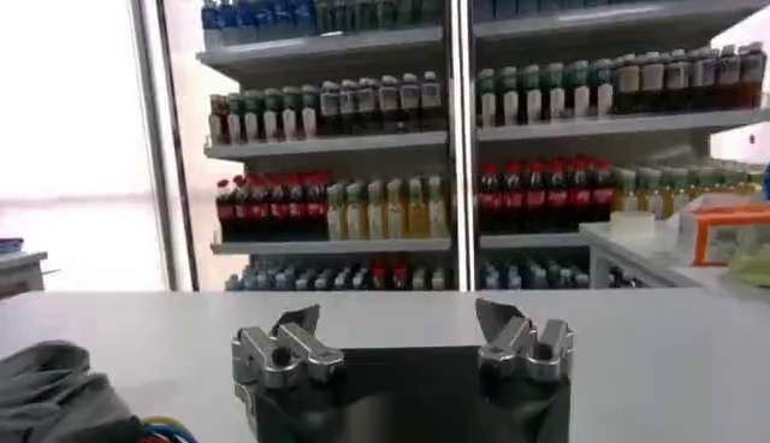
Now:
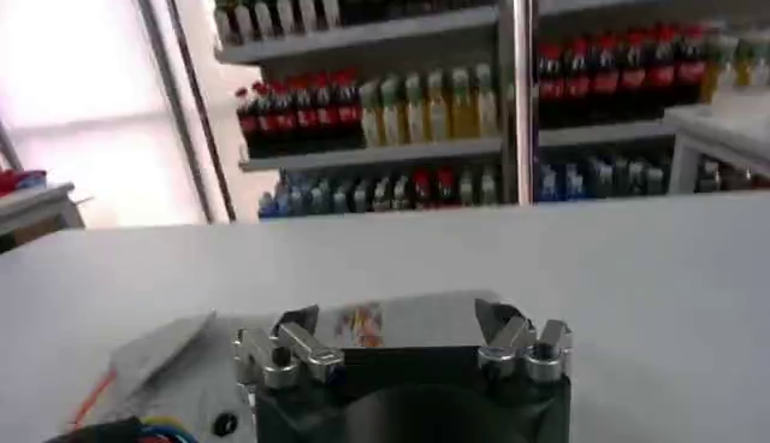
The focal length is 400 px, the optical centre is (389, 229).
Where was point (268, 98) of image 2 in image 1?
[247, 189]
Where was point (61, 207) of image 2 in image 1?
[29, 275]
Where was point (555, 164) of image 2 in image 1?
[498, 266]
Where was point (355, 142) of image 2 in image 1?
[320, 234]
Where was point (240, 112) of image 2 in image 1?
[219, 200]
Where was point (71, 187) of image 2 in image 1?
[45, 256]
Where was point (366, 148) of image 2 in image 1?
[329, 240]
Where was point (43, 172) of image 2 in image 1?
[21, 240]
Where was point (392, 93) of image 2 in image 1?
[356, 193]
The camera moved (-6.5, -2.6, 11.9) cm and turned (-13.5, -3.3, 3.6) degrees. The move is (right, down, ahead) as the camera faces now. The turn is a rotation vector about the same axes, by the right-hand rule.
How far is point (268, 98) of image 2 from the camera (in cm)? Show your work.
In image 1: (247, 189)
Lens distortion: small
Without the rotation = (247, 189) rotated by (13.5, 3.3, -3.6) degrees = (261, 100)
Parallax in x = 261 − 268 = -7 px, too small to triangulate
Estimated depth ≈ 131.9 cm
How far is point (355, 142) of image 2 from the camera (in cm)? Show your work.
In image 1: (320, 234)
Lens distortion: small
Without the rotation = (320, 234) rotated by (13.5, 3.3, -3.6) degrees = (340, 142)
Parallax in x = 340 − 355 = -15 px
Pixels from centre = 340 − 389 = -49 px
Depth = (focal length × move right − pixels from centre × move ahead) ÷ parallax = (400 × (-6.5) − (-49) × 11.9) ÷ (-15) = (-2600 − (-583.1)) ÷ (-15) = -2016.9 ÷ (-15) = 134.5 cm
